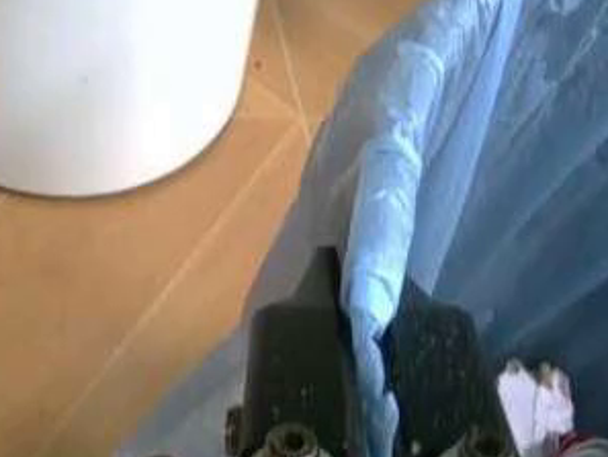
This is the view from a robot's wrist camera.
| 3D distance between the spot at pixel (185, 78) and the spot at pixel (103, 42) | 7.9 centimeters. |
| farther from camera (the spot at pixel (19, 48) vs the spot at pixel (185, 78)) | The spot at pixel (185, 78). |
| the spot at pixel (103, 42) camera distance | 46.9 centimeters. |
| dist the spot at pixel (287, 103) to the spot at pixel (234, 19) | 14.1 centimeters. |
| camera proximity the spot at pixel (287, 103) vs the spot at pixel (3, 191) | The spot at pixel (3, 191). |
